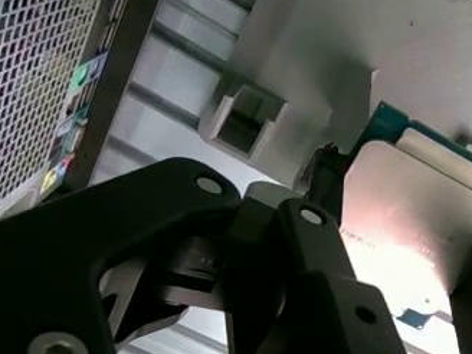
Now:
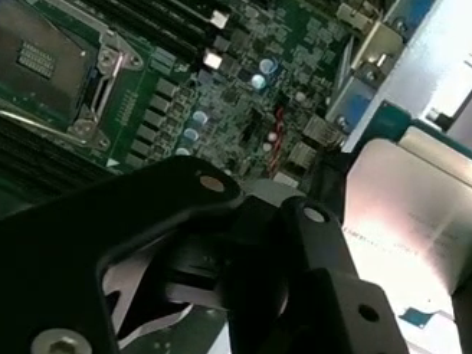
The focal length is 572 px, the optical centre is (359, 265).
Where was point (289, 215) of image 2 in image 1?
on the gripper
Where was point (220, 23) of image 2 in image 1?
out of view
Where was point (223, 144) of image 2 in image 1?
out of view
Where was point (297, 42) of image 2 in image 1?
out of view
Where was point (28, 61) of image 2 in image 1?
out of view
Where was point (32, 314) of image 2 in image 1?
on the gripper
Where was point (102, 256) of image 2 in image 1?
on the gripper
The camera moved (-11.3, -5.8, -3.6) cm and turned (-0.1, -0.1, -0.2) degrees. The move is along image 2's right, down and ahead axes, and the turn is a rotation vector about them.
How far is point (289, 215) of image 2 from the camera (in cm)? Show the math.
Match in image 1: it moves with the camera, so can't triangulate
Depth by eye ≈ 11.1 cm
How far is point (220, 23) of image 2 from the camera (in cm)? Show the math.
Match in image 1: out of view, so can't triangulate
Depth by eye ≈ 28.3 cm
